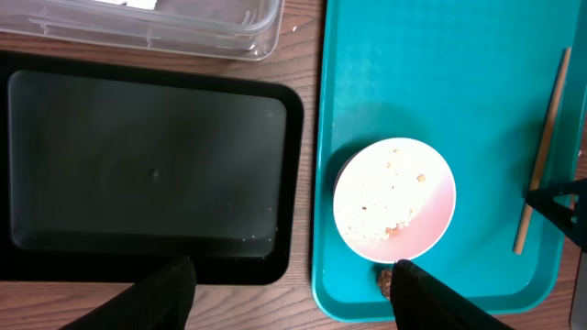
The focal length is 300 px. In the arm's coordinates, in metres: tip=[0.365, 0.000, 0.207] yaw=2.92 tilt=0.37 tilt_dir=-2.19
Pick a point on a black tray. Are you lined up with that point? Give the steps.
Black tray: at (151, 152)
Spot straight below the gripper: (263, 174)
Offset right in the picture: about -0.105 m
Offset up in the picture: about 0.022 m
Picture right, in the arm's axes = (cos(yaw), sin(yaw)) = (cos(2.92), sin(2.92)) = (-0.976, 0.220)
Picture up, in the arm's axes = (-sin(yaw), cos(yaw)) = (-0.220, -0.976)
Move = offset right * picture right + offset up * picture up = -0.105 * (-0.976, 0.220) + 0.022 * (-0.220, -0.976) = (0.098, -0.045) m
Target = tip + move = (0.365, 0.000) + (0.098, -0.045) = (0.463, -0.045) m
Length of the move = sqrt(0.098^2 + (-0.045)^2) = 0.108 m
Lined up (within 0.02 m)? 0.108 >= 0.02, so no
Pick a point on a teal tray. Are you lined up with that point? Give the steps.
Teal tray: at (441, 67)
Spot straight below the gripper: (263, 174)
Offset right in the picture: about 0.188 m
Offset up in the picture: about 0.114 m
Picture right, in the arm's axes = (cos(yaw), sin(yaw)) = (cos(2.92), sin(2.92)) = (-0.976, 0.220)
Picture up, in the arm's axes = (-sin(yaw), cos(yaw)) = (-0.220, -0.976)
Move = offset right * picture right + offset up * picture up = 0.188 * (-0.976, 0.220) + 0.114 * (-0.220, -0.976) = (-0.209, -0.070) m
Target = tip + move = (0.365, 0.000) + (-0.209, -0.070) = (0.156, -0.070) m
Length of the move = sqrt((-0.209)^2 + (-0.070)^2) = 0.220 m
Lined up (within 0.02 m)? 0.220 >= 0.02, so no
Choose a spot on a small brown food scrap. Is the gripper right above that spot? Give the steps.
Small brown food scrap: at (383, 279)
Spot straight below the gripper: (263, 174)
Offset right in the picture: about 0.130 m
Offset up in the picture: about -0.114 m
Picture right, in the arm's axes = (cos(yaw), sin(yaw)) = (cos(2.92), sin(2.92)) = (-0.976, 0.220)
Picture up, in the arm's axes = (-sin(yaw), cos(yaw)) = (-0.220, -0.976)
Move = offset right * picture right + offset up * picture up = 0.130 * (-0.976, 0.220) + (-0.114) * (-0.220, -0.976) = (-0.102, 0.140) m
Target = tip + move = (0.365, 0.000) + (-0.102, 0.140) = (0.263, 0.140) m
Length of the move = sqrt((-0.102)^2 + 0.140^2) = 0.173 m
Lined up (within 0.02 m)? 0.173 >= 0.02, so no
